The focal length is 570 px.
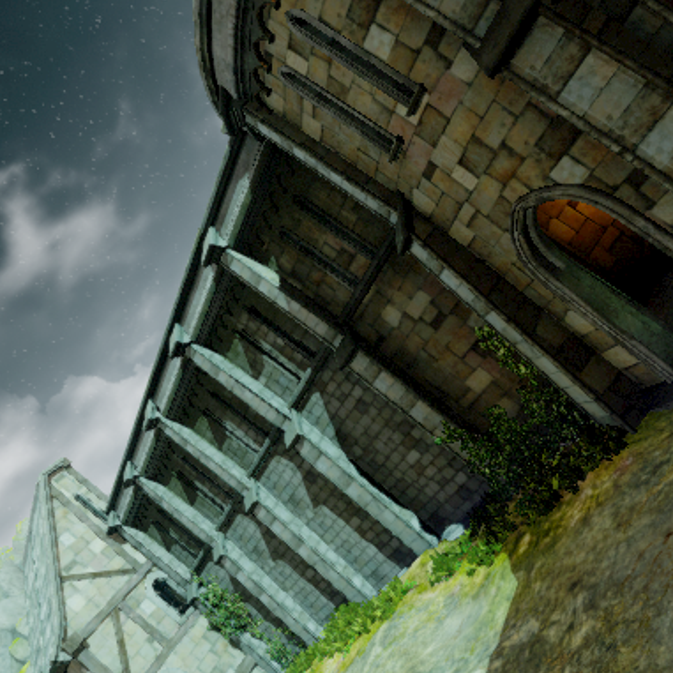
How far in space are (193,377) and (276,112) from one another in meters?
9.49

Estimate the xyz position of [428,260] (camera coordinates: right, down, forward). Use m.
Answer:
(1.76, -1.45, 10.99)

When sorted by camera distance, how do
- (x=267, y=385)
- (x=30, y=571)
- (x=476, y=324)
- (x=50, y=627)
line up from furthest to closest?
(x=30, y=571) > (x=50, y=627) > (x=267, y=385) > (x=476, y=324)

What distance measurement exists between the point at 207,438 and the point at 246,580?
5.69 m

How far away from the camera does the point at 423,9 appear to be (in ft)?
26.2

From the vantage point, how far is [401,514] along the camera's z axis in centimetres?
1557

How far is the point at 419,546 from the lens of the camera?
15543 millimetres

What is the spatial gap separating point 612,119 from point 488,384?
7.14m

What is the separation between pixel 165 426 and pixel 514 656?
1389 cm

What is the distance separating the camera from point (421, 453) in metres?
14.9

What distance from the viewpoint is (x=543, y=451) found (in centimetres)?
1274

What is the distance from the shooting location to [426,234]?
1072cm

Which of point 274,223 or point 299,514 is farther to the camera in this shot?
point 299,514

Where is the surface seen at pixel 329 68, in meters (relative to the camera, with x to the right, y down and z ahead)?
(-0.13, -4.45, 9.52)

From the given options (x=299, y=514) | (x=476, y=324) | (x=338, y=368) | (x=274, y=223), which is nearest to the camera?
(x=476, y=324)

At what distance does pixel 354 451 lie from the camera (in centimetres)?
1611

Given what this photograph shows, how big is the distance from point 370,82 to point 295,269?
6.15 m

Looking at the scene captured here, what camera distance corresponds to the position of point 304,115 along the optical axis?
10751 millimetres

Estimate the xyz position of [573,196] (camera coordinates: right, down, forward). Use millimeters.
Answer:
(3458, -2031, 8406)

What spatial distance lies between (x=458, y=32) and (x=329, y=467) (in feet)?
37.8

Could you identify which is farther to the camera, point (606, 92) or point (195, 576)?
point (195, 576)

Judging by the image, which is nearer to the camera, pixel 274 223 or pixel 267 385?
pixel 274 223

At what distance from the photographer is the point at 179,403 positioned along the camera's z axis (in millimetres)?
18788
